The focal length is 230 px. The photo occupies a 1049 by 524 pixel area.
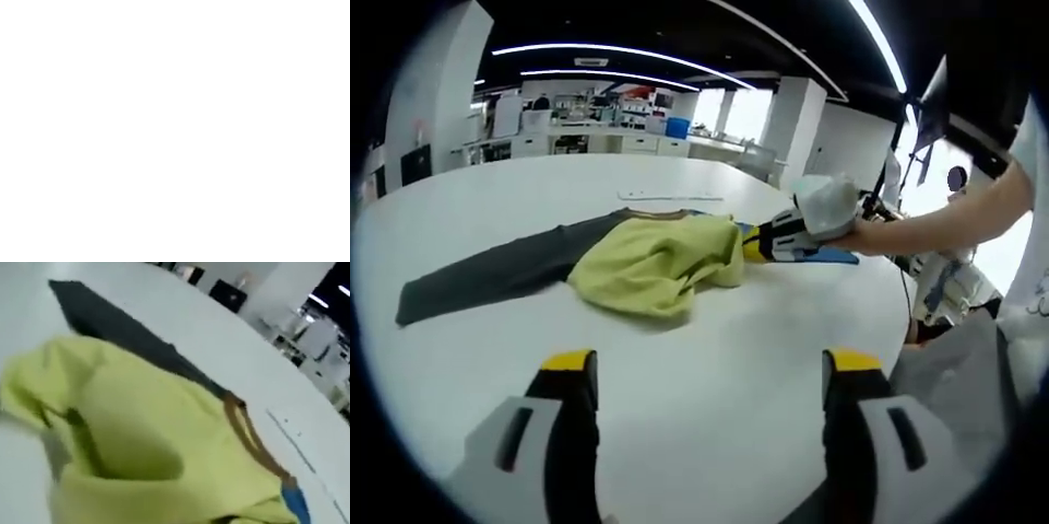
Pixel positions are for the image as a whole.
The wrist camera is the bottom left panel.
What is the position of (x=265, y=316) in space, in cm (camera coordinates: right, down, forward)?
(101.7, -94.2, 241.8)

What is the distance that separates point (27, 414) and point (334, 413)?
0.845 meters

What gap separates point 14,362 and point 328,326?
7.666 ft

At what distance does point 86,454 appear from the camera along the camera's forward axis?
127mm

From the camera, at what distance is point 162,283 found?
2.961 ft

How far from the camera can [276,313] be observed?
2223mm

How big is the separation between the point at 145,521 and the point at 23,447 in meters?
0.102

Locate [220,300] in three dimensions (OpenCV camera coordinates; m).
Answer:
(0.481, -1.048, 2.339)

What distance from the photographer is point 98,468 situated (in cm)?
12.1

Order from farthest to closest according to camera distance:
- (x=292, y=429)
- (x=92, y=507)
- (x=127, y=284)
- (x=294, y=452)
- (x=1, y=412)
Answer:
(x=127, y=284) > (x=292, y=429) > (x=294, y=452) > (x=1, y=412) > (x=92, y=507)

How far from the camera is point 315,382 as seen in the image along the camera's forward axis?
72.34 inches

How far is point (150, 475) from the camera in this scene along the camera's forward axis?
0.103m

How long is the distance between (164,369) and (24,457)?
19.7 centimetres

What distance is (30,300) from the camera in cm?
31.1

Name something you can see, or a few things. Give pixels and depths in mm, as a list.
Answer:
- brown neckband (246,430): 264 mm
- template (319,467): 300 mm

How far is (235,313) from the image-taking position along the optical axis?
2288 mm

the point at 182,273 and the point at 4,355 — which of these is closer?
the point at 4,355

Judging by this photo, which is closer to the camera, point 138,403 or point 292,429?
point 138,403
